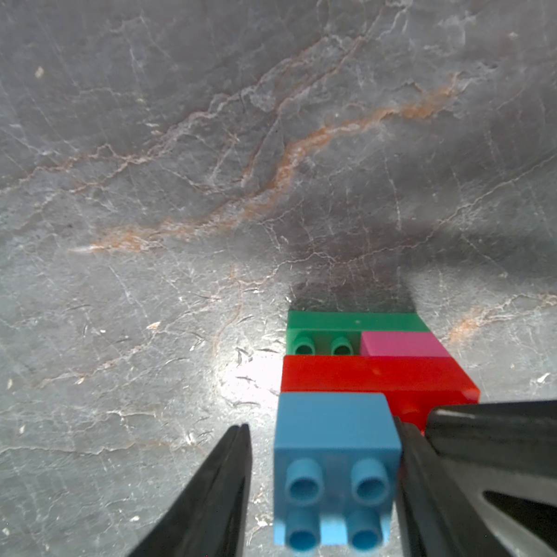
Prompt: How big is the gap between the gripper tips and the small blue brick at (331, 434)? Measure in inches. Number only.
Response: 0.8

Prompt: Tell me how far the end effector's fingertips are from the red brick at (372, 375). Measure in inches. Number only.
Response: 1.1

